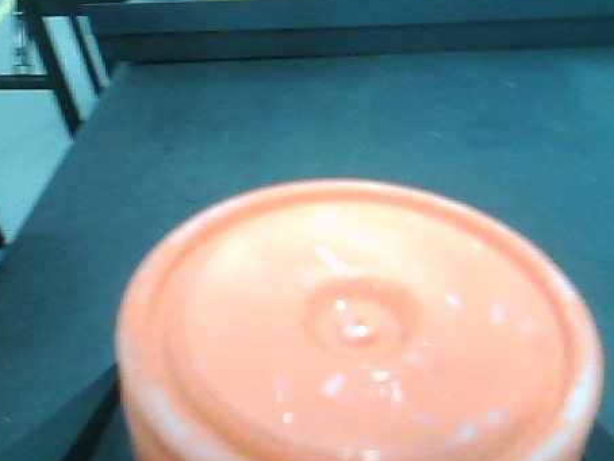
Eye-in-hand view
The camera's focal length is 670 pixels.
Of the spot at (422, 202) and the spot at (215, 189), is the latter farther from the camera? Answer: Yes.
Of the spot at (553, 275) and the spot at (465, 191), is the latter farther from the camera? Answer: Yes.
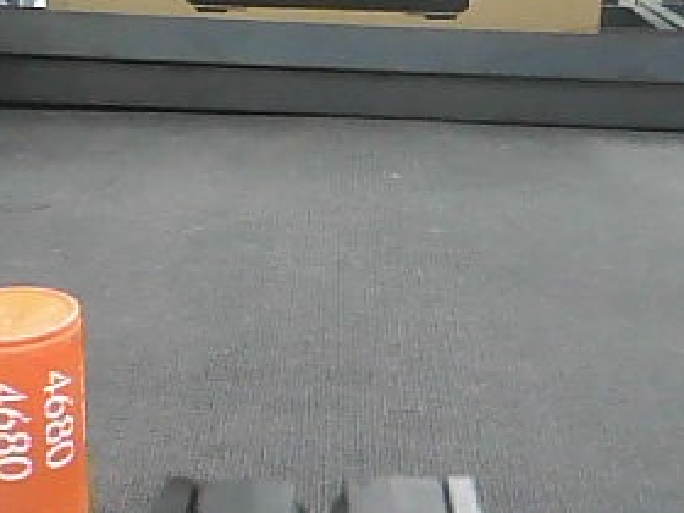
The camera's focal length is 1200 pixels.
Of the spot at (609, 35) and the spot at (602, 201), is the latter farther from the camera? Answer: No.
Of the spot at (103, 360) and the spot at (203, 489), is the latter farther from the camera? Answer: No.
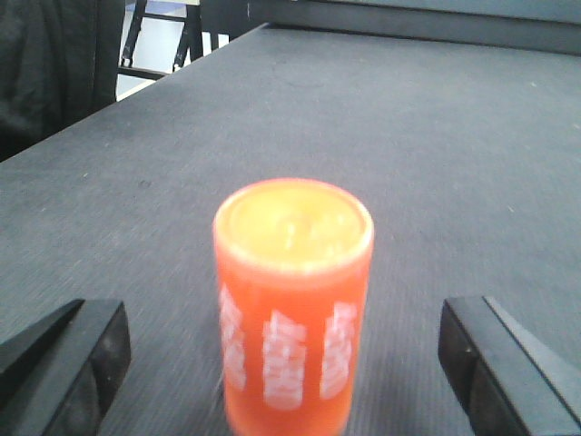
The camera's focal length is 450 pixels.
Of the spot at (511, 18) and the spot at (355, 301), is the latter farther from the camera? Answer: No.
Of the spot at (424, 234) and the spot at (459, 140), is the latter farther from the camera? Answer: Yes.
